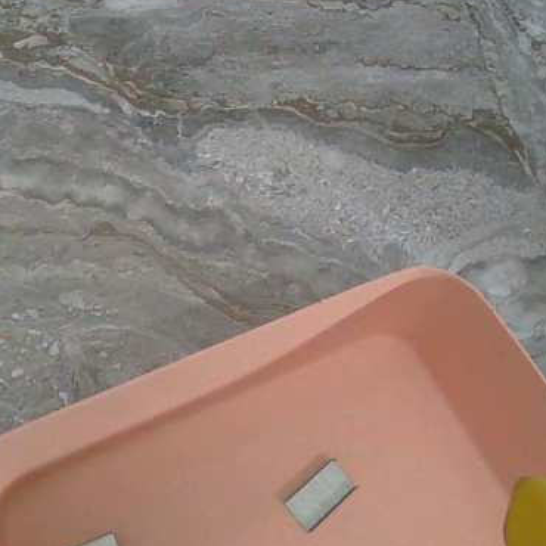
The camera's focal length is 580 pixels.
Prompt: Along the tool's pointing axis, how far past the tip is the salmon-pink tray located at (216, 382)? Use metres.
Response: 0.100 metres.

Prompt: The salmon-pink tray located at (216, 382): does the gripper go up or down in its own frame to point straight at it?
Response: Down.

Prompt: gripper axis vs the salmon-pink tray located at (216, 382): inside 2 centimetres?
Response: Nope.

